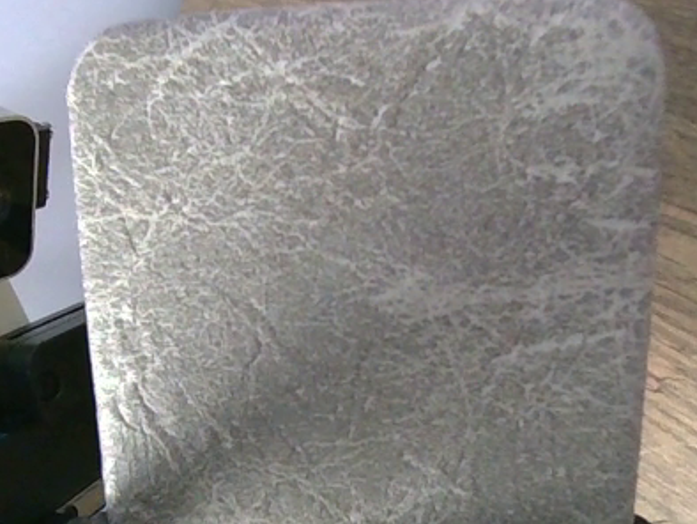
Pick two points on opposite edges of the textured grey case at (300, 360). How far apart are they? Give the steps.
Real size: about 5.7 cm
Edges: (94, 362), (644, 359)
Size in pixels = sqrt((644 - 94)^2 + (362 - 359)^2) = 550 px
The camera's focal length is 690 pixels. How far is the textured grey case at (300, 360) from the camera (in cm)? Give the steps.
Depth = focal length * real size / size in pixels = 690 * 5.7 / 550 = 7.2 cm
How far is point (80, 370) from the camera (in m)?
0.19
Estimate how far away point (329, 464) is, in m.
0.07
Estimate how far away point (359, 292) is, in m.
0.07
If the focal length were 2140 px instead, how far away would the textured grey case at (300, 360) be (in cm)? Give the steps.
Depth = focal length * real size / size in pixels = 2140 * 5.7 / 550 = 22.2 cm
